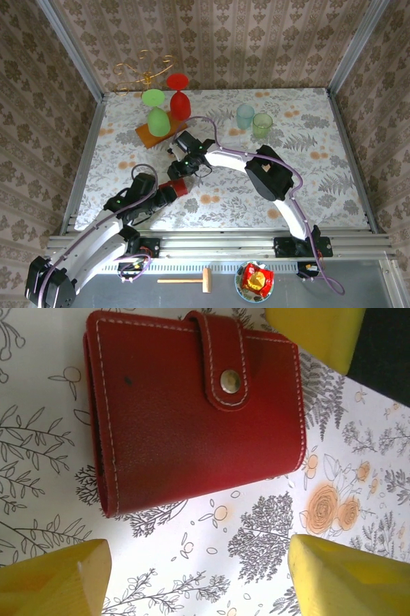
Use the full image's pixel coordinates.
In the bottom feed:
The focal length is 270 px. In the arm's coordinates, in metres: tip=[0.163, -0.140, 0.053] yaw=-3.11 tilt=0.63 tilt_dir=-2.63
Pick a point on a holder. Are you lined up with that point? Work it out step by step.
Holder: at (192, 404)
Where the gripper would land if it went straight down: (152, 512)
Gap right in the image ≈ 0.009 m
Gap up in the image ≈ 0.051 m
Image right, in the arm's axes = (cos(yaw), sin(yaw)) = (cos(-3.11), sin(-3.11)) = (-1.000, -0.032)
Image up, in the arm's axes = (-sin(yaw), cos(yaw)) = (0.032, -1.000)
Move = gap right × image right + gap up × image up = 0.009 × (-1.000, -0.032) + 0.051 × (0.032, -1.000) = (-0.007, -0.051) m
Target = tip + move = (0.163, -0.140) + (-0.007, -0.051) = (0.156, -0.191) m
Length of the move = √((-0.007)² + (-0.051)²) = 0.051 m
Lined up (within 0.02 m)? 0.051 ≥ 0.02, so no
